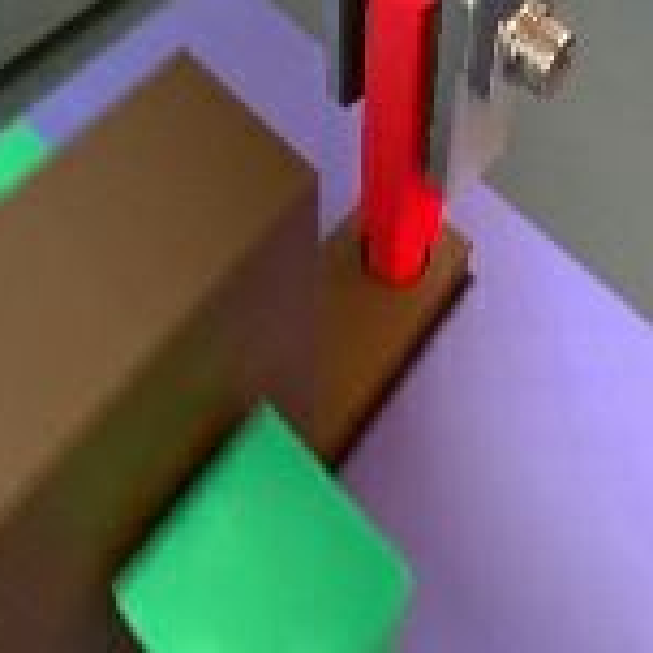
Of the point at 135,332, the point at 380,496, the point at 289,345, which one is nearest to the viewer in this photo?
the point at 135,332

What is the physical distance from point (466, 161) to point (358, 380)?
0.159 feet

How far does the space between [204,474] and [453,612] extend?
0.069 meters

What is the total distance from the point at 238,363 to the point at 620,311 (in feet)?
0.405

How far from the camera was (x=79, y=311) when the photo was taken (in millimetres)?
84

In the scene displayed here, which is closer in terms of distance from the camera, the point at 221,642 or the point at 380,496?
the point at 221,642

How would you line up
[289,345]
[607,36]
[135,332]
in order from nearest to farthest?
[135,332] < [289,345] < [607,36]

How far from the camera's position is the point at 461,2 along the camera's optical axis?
11.0cm

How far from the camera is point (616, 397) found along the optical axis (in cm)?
17.0

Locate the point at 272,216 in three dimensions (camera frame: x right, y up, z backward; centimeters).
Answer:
(-0.7, 1.1, -9.0)

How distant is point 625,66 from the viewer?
30.1 cm

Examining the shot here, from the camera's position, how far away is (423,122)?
0.143 meters

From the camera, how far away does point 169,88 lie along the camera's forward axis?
0.100 m

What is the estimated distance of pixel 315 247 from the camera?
103 millimetres

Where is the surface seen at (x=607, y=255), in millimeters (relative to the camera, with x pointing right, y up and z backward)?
(110, 21, -256)

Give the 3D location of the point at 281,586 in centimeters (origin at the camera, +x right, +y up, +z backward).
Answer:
(-0.6, -2.7, -9.7)

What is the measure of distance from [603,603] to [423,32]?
0.332ft

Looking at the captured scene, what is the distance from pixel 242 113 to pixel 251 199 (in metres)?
0.012

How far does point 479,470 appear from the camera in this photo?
0.162 metres

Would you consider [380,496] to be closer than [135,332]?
No

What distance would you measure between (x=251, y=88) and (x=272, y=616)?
14.9 centimetres

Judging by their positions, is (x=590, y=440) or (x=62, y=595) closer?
(x=62, y=595)

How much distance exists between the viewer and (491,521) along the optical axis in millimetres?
157
